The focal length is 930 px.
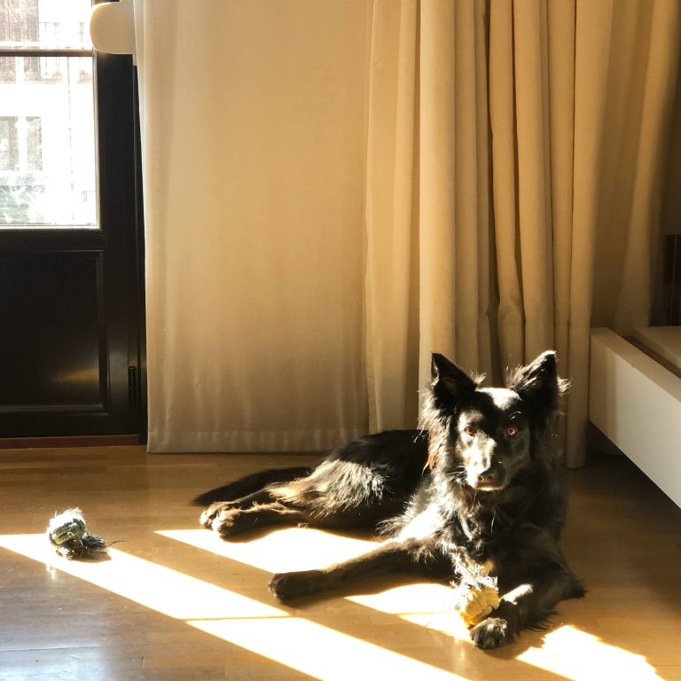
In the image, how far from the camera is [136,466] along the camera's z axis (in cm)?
322

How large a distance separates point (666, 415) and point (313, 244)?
53.6 inches

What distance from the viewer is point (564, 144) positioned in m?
3.07

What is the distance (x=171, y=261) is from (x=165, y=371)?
0.39 m

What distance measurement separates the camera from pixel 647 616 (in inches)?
86.6

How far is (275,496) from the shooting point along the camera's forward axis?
9.09ft

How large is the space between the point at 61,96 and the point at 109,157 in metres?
0.27

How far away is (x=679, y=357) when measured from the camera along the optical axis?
8.95ft

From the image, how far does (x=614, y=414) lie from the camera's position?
295cm

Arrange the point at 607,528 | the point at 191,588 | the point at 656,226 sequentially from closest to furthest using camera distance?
1. the point at 191,588
2. the point at 607,528
3. the point at 656,226

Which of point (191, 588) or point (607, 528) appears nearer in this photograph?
point (191, 588)

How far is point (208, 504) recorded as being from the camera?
283cm

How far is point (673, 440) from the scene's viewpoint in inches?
96.7

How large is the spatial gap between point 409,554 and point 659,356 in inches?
43.4

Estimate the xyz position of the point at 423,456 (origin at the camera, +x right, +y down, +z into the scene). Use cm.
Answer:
(24, 33, 266)

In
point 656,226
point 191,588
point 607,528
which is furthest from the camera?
point 656,226

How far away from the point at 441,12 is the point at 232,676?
2034 millimetres

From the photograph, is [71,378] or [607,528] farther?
[71,378]

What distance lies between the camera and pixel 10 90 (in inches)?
128

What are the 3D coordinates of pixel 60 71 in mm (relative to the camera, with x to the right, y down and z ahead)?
(-977, -939, 3248)

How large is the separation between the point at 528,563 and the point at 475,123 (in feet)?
4.79

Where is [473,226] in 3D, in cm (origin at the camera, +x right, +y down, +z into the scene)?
(43, -37, 303)

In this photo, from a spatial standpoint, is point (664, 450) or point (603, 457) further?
point (603, 457)
